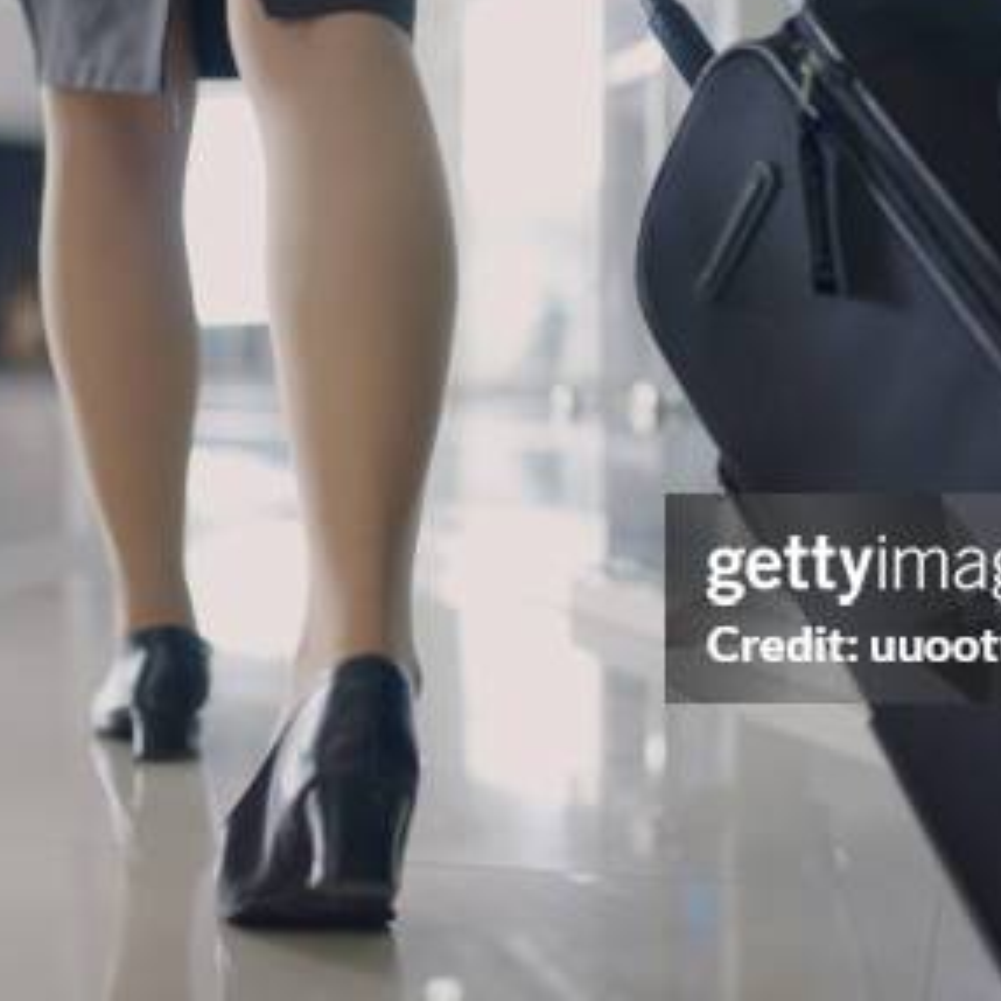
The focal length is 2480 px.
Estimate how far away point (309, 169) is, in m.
1.293
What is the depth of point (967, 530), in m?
1.009
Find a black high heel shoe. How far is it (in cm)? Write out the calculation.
Position in the image: (327, 810)
Edges: (278, 925), (390, 659)
Size in pixels = √((390 − 278)² + (925 − 659)²) = 289 px
Physical size ≈ 14.0 cm
Distance from the camera = focal length × physical size ÷ size in pixels = 2480 × 14.0 ÷ 289 = 120.1 cm
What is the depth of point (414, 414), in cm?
129.2
